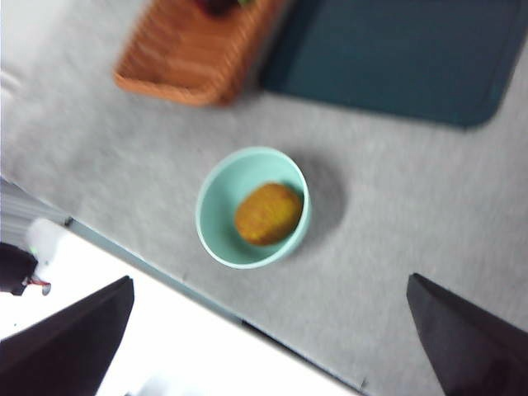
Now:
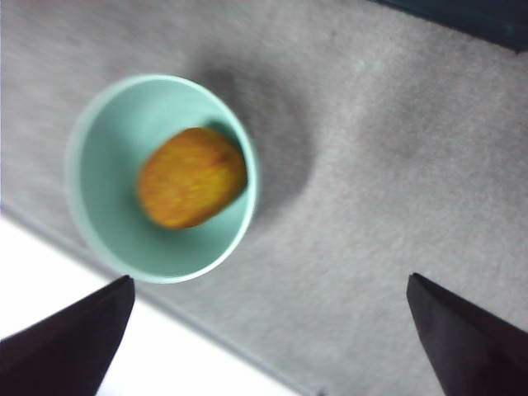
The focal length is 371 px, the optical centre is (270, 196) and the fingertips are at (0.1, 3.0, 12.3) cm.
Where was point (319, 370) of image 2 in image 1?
[361, 362]
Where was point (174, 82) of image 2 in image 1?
[265, 152]
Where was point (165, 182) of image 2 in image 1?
[253, 209]
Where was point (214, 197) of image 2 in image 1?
[282, 218]
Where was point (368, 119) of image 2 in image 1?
[379, 176]
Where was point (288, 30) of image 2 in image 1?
[327, 134]
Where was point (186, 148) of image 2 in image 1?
[267, 189]
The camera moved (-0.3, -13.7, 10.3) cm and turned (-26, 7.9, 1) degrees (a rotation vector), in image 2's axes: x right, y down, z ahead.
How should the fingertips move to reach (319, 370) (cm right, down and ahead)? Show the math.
Same point in image 1: (361, 362)
Lens distortion: small
Without the rotation = (361, 362) rotated by (26, -7.9, -1) degrees = (303, 181)
Parallax in y = 181 - 370 = -189 px
Pixels from centre = 181 - 196 = -15 px
Depth = (focal length · move down - pixels from centre · move ahead) / parallax = (371 · (-13.7) - (-15) · 10.3) / (-189) = (-5082.7 - (-154.5)) / (-189) = -4928.2 / (-189) = 26.1 cm
Right of the camera = (x - centre x) · depth / focal length = (319 - 270) · 26.1 / 371 = 3.4 cm
Down from the camera = (y - centre y) · depth / focal length = (370 - 196) · 26.1 / 371 = 12.2 cm
Offset = (right, down, depth) - fingertips = (3.4, 12.2, 26.1) - (0.1, 3.0, 12.3) = (3.3, 9.2, 13.8) cm
Between the fingers? no
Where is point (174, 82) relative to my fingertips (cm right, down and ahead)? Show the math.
Same point in image 1: (265, 152)
Lens distortion: small
Without the rotation = (265, 152) rotated by (26, -7.9, -1) degrees = (204, -44)
Parallax in y = -44 - 82 = -126 px
Pixels from centre = -44 - 196 = -240 px
Depth = (focal length · move down - pixels from centre · move ahead) / parallax = (371 · (-13.7) - (-240) · 10.3) / (-126) = (-5082.7 - (-2472)) / (-126) = -2610.7 / (-126) = 20.7 cm
Right of the camera = (x - centre x) · depth / focal length = (174 - 270) · 20.7 / 371 = -5.4 cm
Down from the camera = (y - centre y) · depth / focal length = (82 - 196) · 20.7 / 371 = -6.4 cm
Offset = (right, down, depth) - fingertips = (-5.4, -6.4, 20.7) - (0.1, 3.0, 12.3) = (-5.5, -9.4, 8.4) cm
Between the fingers? no
